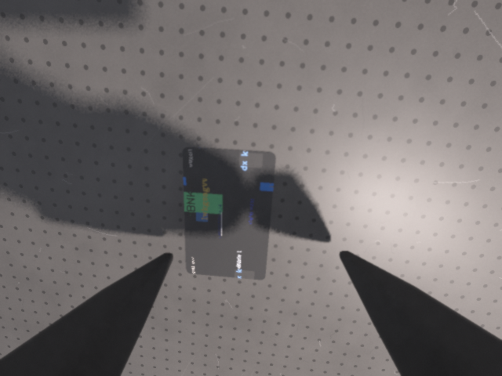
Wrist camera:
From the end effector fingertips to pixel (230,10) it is 12.8 centimeters.
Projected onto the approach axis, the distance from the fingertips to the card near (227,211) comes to 1.4 centimeters.
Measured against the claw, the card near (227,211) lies left.
